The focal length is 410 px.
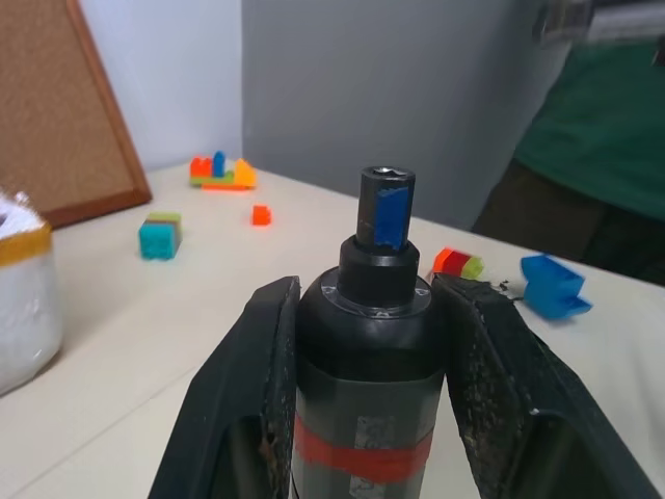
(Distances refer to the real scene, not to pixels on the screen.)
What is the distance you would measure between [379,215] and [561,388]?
4.1 cm

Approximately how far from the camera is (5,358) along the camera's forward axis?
23.4 centimetres

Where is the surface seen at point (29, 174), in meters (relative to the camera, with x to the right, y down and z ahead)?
(-0.324, -0.083, 0.431)

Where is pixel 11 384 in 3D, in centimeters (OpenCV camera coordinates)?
(-19.5, 8.1, 24.4)

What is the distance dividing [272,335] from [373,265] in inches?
0.91

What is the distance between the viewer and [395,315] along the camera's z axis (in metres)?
0.081

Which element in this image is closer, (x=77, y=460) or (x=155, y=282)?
(x=77, y=460)

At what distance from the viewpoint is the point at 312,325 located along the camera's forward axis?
0.084 meters

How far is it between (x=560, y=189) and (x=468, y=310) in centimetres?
62.4

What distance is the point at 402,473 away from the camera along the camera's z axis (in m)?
0.091

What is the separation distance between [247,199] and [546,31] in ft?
1.665

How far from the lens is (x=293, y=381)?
0.081 metres

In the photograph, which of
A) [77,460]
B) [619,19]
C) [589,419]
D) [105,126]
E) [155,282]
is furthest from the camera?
[105,126]

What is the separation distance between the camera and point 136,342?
0.299 metres

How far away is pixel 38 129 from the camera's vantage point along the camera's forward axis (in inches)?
17.39

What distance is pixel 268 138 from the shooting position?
820 mm

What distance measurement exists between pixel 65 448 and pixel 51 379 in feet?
0.197

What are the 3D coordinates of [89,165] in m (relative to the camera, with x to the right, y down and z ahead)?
(-0.291, -0.102, 0.484)

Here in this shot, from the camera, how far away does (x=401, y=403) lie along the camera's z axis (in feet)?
0.268

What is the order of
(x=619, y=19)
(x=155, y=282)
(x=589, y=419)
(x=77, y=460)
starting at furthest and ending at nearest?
1. (x=155, y=282)
2. (x=77, y=460)
3. (x=619, y=19)
4. (x=589, y=419)

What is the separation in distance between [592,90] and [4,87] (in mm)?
697

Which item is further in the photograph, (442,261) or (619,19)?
(442,261)

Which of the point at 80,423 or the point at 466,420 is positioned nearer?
the point at 466,420
